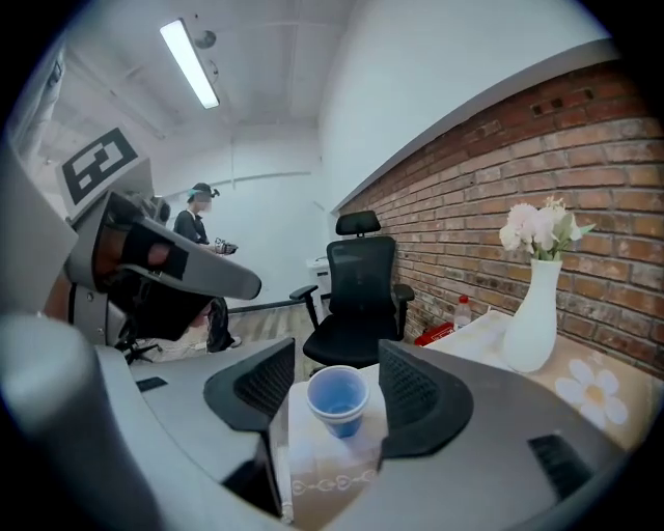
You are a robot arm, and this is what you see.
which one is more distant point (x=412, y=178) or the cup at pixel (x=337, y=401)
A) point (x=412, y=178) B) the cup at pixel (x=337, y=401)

A

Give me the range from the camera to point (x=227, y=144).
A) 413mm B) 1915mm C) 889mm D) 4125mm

B

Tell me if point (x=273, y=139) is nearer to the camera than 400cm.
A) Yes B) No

A

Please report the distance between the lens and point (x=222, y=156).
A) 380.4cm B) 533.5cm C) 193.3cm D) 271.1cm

C

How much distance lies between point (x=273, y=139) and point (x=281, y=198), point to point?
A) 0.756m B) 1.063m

B

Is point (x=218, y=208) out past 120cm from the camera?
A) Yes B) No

A

